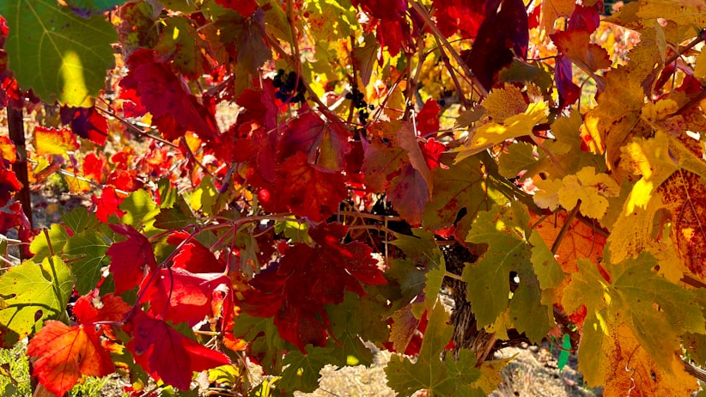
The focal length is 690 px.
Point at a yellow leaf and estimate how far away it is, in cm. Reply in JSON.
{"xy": [503, 130], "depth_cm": 60.6}
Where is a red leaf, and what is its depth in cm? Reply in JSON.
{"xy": [311, 284], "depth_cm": 75.9}
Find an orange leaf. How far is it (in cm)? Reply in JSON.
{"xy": [701, 227], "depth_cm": 55.0}
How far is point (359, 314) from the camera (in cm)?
84.8
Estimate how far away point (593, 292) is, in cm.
58.4
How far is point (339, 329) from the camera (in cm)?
84.8
